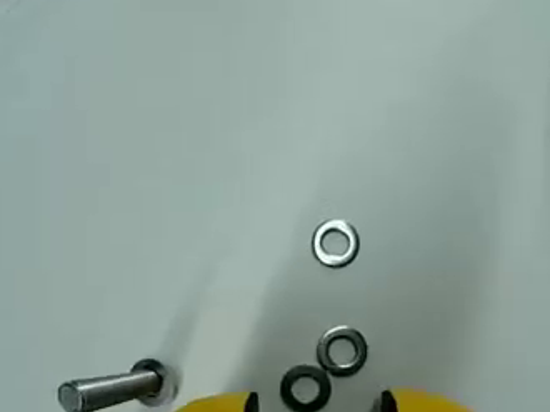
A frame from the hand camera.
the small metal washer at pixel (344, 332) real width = 19 mm
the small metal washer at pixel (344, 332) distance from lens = 132 mm
